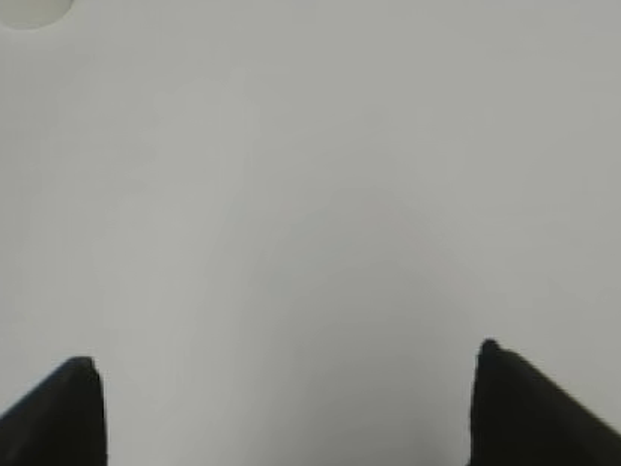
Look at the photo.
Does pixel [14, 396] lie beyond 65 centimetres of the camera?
no
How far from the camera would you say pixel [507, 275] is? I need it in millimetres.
roughly 389 millimetres
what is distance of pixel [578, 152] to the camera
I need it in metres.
roughly 0.438 metres
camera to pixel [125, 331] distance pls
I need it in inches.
roughly 14.5 inches
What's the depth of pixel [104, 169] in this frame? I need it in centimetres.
roughly 42.9 centimetres
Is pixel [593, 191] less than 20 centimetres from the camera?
no
